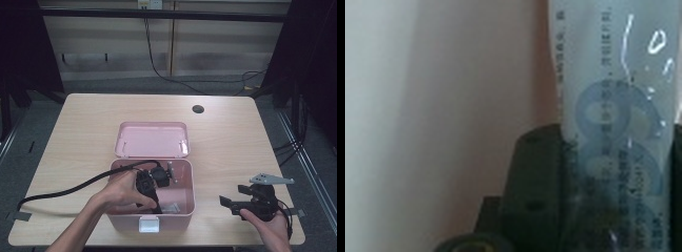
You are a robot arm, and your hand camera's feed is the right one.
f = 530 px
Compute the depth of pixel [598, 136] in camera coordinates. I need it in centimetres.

I'd estimate 9.5 centimetres.

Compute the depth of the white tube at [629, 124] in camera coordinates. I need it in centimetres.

I'd estimate 9.4 centimetres.

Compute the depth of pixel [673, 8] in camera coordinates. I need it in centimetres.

I'd estimate 9.1 centimetres.

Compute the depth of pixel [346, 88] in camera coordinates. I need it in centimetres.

I'd estimate 12.8 centimetres.

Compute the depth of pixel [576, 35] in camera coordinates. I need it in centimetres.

I'd estimate 9.4 centimetres.

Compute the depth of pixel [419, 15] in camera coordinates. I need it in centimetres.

I'd estimate 13.0 centimetres.

